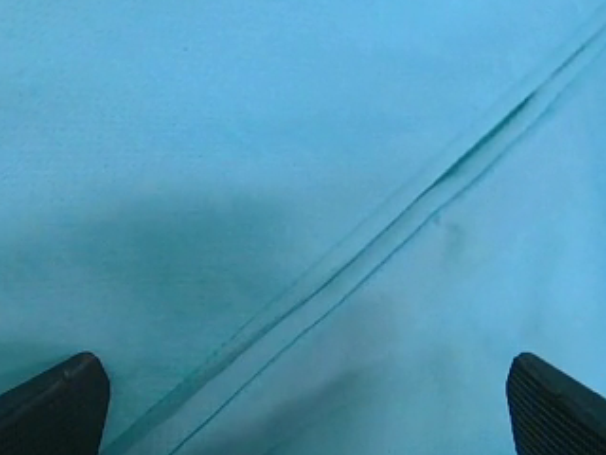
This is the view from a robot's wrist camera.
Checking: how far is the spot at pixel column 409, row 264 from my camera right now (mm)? About 171 mm
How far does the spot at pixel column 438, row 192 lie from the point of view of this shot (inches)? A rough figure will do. About 7 in
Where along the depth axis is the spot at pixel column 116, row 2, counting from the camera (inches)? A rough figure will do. About 6 in
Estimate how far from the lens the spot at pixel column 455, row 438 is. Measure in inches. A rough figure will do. About 7 in
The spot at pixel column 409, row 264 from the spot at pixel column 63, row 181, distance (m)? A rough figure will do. About 0.08 m
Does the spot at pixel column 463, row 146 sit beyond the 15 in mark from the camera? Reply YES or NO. NO
